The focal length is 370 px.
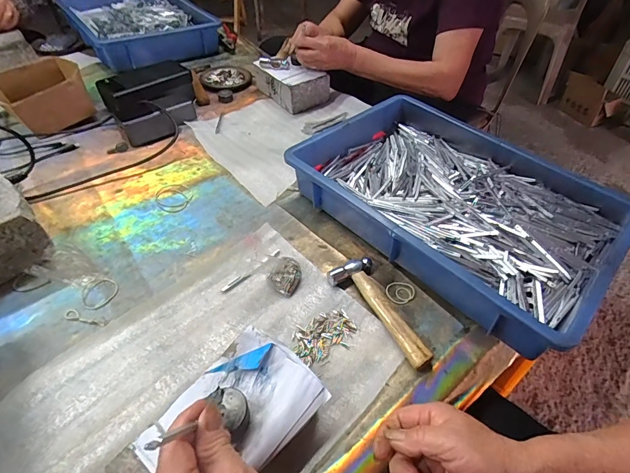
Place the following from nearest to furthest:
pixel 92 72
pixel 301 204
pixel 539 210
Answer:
pixel 539 210 → pixel 301 204 → pixel 92 72

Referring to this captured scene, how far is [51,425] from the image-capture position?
366mm

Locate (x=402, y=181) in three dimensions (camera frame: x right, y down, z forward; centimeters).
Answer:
(13.9, -8.7, 56.4)

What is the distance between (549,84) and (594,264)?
1.53 m

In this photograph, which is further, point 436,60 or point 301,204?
point 436,60

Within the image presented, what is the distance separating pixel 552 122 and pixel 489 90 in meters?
0.44

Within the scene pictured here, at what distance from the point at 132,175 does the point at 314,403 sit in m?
0.47

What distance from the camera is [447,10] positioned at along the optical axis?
70.6 cm

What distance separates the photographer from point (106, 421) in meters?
0.37

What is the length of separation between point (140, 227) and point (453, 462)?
1.554 feet

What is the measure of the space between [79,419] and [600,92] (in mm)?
1889

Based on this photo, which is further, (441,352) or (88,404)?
(441,352)

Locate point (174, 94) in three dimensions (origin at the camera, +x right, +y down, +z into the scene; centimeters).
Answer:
(-25.7, -26.6, 70.8)

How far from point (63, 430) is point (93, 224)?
27.8 cm

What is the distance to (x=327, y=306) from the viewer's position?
18.14 inches

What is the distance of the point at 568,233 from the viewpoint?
17.92 inches

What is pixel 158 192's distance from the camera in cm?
59.6

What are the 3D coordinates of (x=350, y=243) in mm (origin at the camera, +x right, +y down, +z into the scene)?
(53, 10, 527)

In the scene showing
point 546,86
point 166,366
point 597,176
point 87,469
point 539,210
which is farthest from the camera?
point 546,86

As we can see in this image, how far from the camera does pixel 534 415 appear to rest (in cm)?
84.3

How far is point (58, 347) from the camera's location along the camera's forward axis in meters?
0.43

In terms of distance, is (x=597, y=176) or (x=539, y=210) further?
(x=597, y=176)

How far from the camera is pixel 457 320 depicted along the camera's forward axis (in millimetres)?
438
